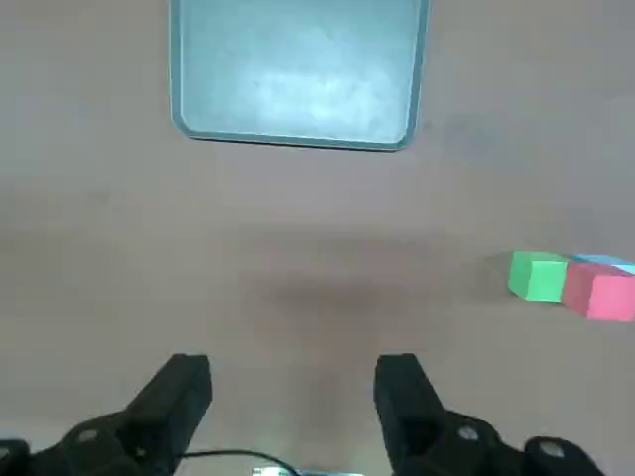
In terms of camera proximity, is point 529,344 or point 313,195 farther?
point 529,344

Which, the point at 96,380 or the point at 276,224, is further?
the point at 96,380

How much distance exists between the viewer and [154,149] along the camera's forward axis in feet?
1.86

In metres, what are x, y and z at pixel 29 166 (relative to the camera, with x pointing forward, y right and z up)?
(0.577, -0.442, 0.116)

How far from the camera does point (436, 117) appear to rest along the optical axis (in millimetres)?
547

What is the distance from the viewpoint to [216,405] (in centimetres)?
65.6

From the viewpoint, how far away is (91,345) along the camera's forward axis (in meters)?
0.64

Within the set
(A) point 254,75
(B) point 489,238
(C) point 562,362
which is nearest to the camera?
(A) point 254,75

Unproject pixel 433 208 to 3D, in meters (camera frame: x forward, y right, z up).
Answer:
(0.575, 0.169, 0.050)

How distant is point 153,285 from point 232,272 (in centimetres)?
13.1

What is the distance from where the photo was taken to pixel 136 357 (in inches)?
25.19

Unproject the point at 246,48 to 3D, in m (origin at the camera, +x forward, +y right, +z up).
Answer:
(0.534, -0.104, 0.272)

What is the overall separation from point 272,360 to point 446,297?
0.989 ft

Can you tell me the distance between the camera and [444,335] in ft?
2.03

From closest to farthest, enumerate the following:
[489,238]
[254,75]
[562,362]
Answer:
[254,75]
[489,238]
[562,362]

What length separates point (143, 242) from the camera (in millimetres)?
597

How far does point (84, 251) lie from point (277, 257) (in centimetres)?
30.6

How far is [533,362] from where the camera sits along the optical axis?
24.66 inches

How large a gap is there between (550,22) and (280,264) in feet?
1.67

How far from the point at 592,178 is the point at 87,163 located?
2.469 feet

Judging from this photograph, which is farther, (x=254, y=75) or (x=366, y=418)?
(x=366, y=418)

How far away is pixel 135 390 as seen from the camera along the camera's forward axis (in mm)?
655

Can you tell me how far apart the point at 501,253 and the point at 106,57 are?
0.65 m
